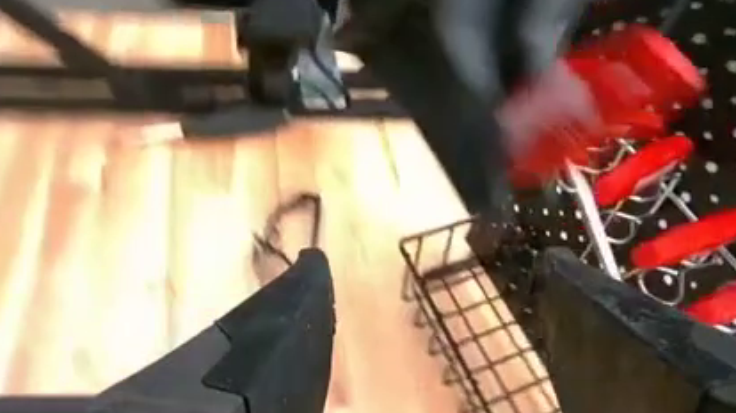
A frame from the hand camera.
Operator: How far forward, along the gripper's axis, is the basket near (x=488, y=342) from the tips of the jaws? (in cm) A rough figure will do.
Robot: 34 cm.
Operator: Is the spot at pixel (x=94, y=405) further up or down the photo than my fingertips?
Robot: Down.
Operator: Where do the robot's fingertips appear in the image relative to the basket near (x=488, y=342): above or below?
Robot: Above.
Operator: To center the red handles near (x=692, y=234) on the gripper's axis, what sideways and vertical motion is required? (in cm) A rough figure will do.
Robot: 14 cm to the right and 7 cm down.
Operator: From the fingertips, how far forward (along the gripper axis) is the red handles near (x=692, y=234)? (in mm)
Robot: 156 mm.
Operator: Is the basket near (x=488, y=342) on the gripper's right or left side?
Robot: Right.
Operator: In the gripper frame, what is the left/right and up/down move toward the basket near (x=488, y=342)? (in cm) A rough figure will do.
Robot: 8 cm to the right and 27 cm down.
